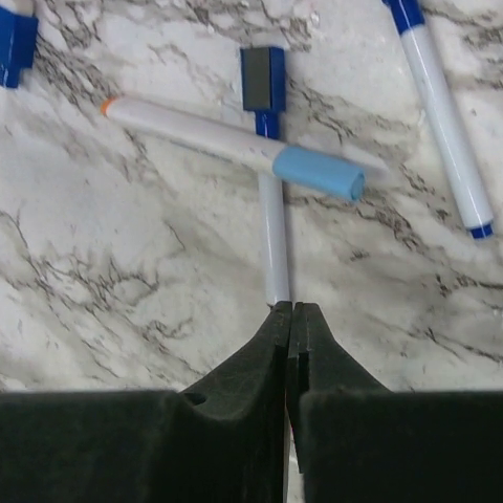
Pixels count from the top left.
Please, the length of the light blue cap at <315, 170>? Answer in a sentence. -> It measures roughly 1.3 inches.
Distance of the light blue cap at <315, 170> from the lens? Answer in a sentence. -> The light blue cap at <315, 170> sits about 6.0 inches away.
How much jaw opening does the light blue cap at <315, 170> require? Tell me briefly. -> 0.5 inches, roughly.
